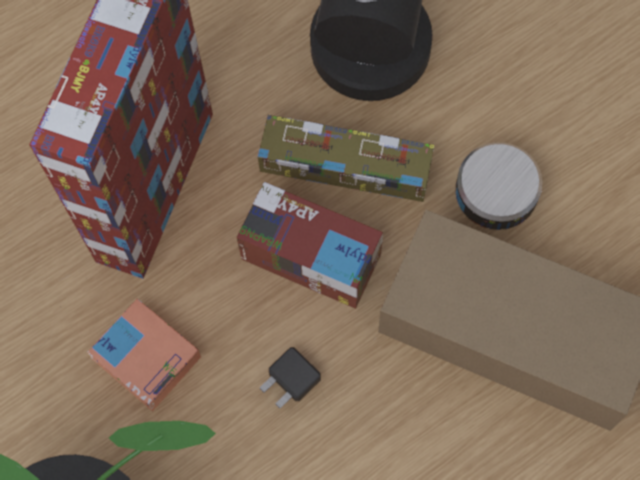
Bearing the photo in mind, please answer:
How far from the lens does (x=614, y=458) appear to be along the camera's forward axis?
126.9cm

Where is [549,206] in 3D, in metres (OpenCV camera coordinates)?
(0.234, -0.034, 1.354)

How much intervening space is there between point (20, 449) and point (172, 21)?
17.53 inches

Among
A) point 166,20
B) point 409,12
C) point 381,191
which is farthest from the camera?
point 381,191

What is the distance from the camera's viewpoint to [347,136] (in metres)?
1.339

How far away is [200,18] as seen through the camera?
1.431 metres

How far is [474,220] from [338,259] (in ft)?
0.529

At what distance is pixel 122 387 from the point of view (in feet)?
4.263

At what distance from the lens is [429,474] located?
1267 mm

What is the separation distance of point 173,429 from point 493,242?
0.400 metres

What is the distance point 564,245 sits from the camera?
4.397 feet

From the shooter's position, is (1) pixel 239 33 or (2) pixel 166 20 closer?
(2) pixel 166 20

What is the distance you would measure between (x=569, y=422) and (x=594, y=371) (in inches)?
3.39

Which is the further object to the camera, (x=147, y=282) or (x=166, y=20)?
(x=147, y=282)

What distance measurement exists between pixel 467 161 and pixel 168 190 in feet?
0.986

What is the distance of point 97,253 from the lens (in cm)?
130.4

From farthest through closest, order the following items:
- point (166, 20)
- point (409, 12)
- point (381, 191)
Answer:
point (381, 191) > point (409, 12) > point (166, 20)

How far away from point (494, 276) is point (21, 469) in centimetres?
54.0

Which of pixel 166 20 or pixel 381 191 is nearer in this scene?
pixel 166 20

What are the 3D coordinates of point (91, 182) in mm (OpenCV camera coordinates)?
(-188, -47, 1091)

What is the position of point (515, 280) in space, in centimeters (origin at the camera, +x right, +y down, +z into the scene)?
(18.4, 3.8, 124.6)

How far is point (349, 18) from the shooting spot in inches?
49.30

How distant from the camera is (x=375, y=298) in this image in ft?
4.347
